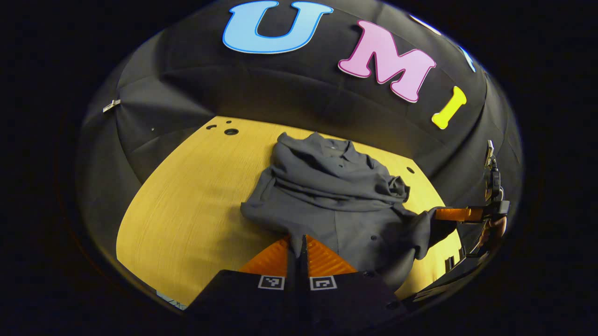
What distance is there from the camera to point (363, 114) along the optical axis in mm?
503

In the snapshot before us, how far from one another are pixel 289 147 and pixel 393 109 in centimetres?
45.5

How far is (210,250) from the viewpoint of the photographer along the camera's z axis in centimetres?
19.0

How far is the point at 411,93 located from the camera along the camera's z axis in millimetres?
366

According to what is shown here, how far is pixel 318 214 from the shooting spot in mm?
300

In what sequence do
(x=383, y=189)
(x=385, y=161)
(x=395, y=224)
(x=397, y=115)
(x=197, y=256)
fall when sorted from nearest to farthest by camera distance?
(x=197, y=256) → (x=395, y=224) → (x=383, y=189) → (x=397, y=115) → (x=385, y=161)

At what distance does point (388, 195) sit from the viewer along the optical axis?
13.81 inches

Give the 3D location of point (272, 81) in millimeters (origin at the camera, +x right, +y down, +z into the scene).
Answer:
(-89, -344, 411)

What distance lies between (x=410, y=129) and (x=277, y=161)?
62.2 centimetres

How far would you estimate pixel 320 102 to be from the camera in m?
0.48

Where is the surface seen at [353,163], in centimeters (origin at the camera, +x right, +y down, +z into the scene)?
(20.0, -3.6, 52.0)

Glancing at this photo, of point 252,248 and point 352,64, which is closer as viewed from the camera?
point 252,248

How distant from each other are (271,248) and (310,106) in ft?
1.73

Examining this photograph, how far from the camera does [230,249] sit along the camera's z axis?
0.20 m

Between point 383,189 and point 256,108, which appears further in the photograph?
point 256,108

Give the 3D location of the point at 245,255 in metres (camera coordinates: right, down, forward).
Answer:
(-0.088, 0.159, 0.203)

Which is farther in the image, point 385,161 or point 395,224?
point 385,161

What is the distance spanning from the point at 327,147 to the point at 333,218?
32.6 centimetres

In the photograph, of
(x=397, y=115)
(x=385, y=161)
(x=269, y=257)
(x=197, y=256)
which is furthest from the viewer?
(x=385, y=161)

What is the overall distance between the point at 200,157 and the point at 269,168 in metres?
0.21

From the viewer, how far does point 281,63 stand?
349 millimetres

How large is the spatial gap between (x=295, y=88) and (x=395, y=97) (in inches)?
14.55

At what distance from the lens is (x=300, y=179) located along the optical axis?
32.8 centimetres
